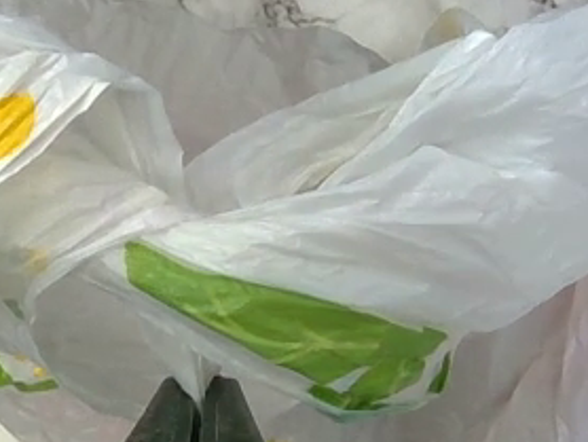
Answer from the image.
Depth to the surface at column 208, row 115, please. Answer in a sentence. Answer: The camera is separated from the surface at column 208, row 115 by 240 millimetres.
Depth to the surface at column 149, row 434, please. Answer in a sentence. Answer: The camera is separated from the surface at column 149, row 434 by 110 millimetres.
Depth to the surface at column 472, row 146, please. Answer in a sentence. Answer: The camera is separated from the surface at column 472, row 146 by 120 millimetres.
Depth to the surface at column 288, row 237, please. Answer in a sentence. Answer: The camera is separated from the surface at column 288, row 237 by 110 millimetres.
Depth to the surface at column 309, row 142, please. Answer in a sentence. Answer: The camera is separated from the surface at column 309, row 142 by 191 millimetres.
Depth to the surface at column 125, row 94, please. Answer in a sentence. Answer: The camera is separated from the surface at column 125, row 94 by 111 millimetres.
